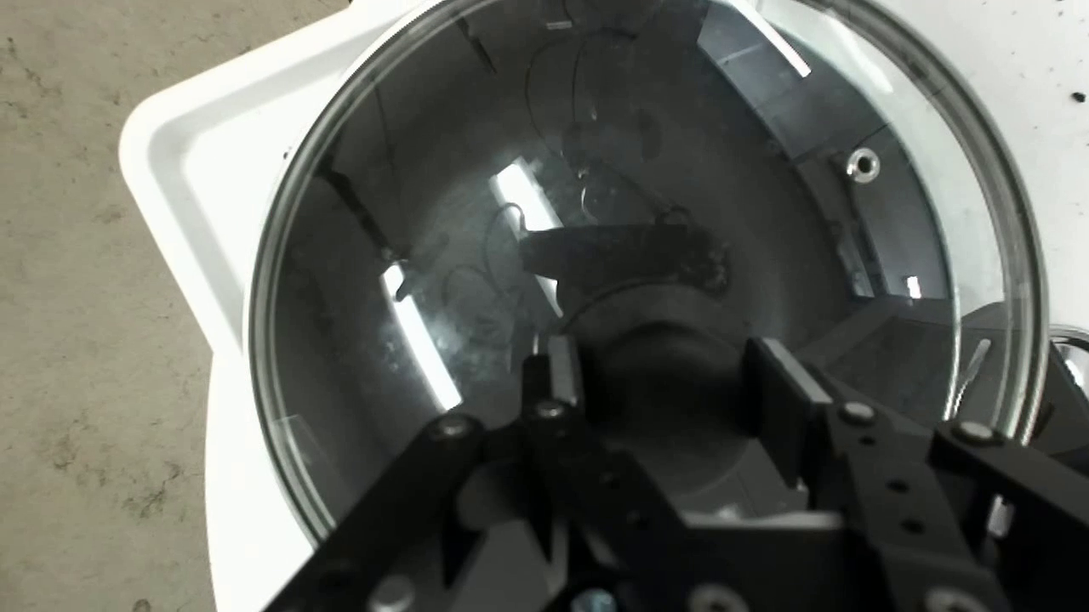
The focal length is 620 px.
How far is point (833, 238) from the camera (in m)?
0.204
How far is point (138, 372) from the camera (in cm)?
109.3
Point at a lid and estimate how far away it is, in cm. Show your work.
Position in the image: (652, 177)
Edges: (255, 276), (1033, 234)
Size in pixels = √((1033 - 255)² + (276 - 234)²) = 779 px
Physical size ≈ 24.8 cm
Depth = focal length × physical size / size in pixels = 620 × 24.8 / 779 = 19.7 cm
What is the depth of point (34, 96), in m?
1.014
